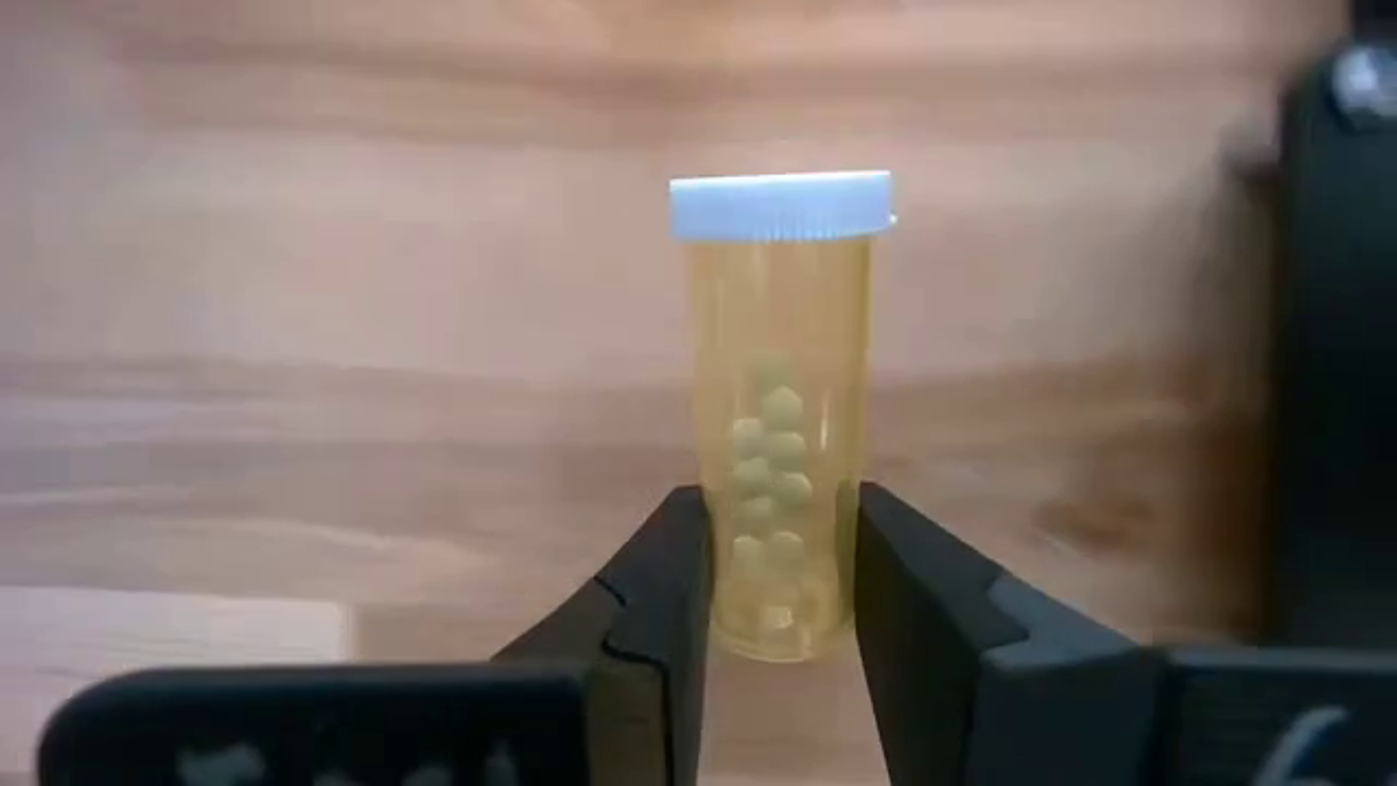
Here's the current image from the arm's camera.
**Question:** Quick question, how long is the white cap at pixel [817, 206]?
A. 27 millimetres B. 12 millimetres
**Answer:** A.

**Question:** Please tell me the depth of the yellowish bottle at pixel [778, 230] as seen from the camera.
A. 84 millimetres B. 236 millimetres C. 397 millimetres D. 141 millimetres
**Answer:** A.

**Question:** Estimate the distance from the camera to the white cap at pixel [817, 206].
A. 83 millimetres B. 18 millimetres C. 38 millimetres D. 8 millimetres
**Answer:** A.

